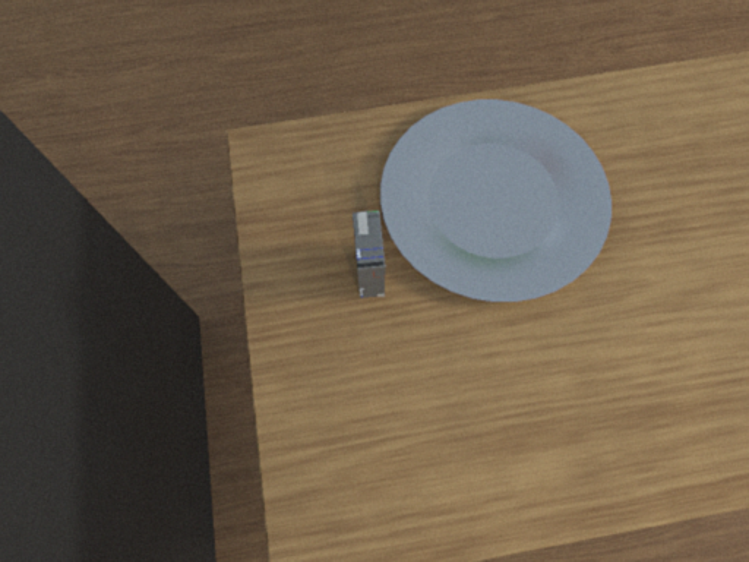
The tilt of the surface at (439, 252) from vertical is 77°.
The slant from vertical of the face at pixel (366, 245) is 90°.
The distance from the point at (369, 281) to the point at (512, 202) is 20 cm.
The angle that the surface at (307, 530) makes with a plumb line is 90°.
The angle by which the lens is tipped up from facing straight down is 21°.
